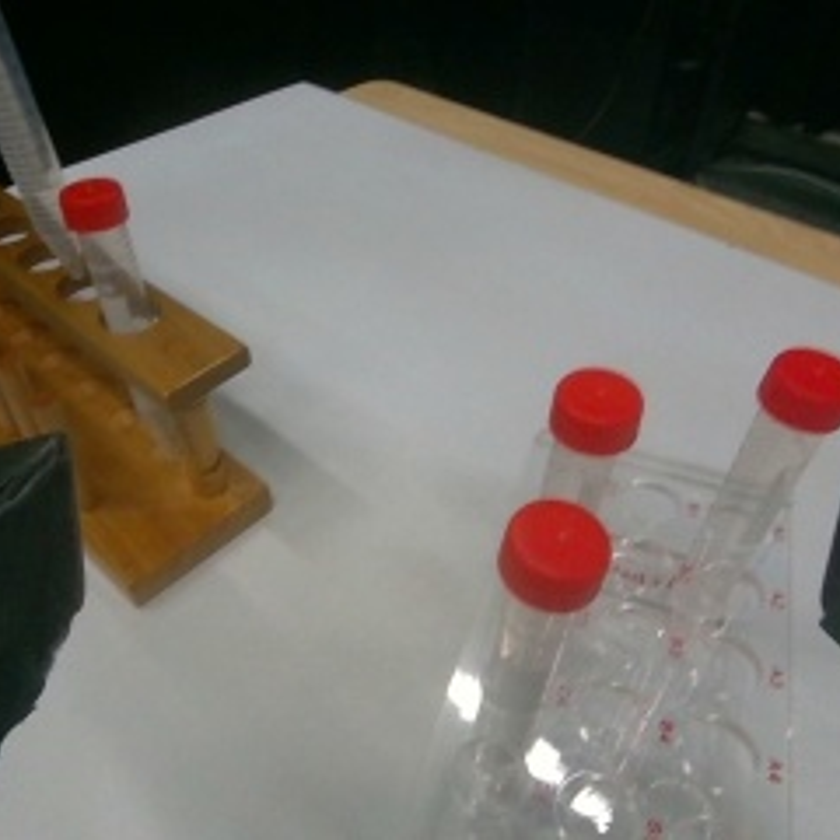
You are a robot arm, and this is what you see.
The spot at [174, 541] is 1.5 cm above the tabletop.
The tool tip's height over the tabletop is 16.3 cm.
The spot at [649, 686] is 6.8 cm above the tabletop.
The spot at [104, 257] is 11.1 cm above the tabletop.
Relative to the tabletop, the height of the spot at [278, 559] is 0.0 cm.
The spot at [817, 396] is 12.6 cm above the tabletop.
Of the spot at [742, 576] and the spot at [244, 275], the spot at [742, 576] is higher.
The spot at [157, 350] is 8.5 cm above the tabletop.
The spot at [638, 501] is 6.9 cm above the tabletop.
